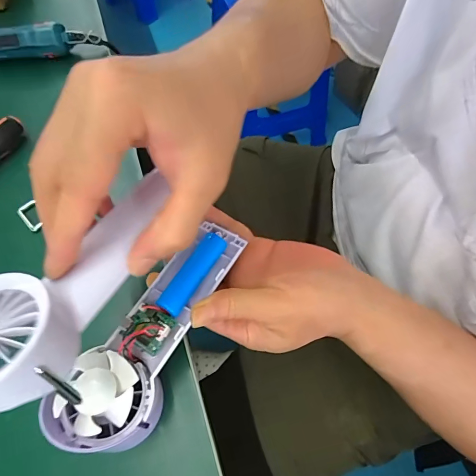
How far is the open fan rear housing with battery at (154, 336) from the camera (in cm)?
24.4
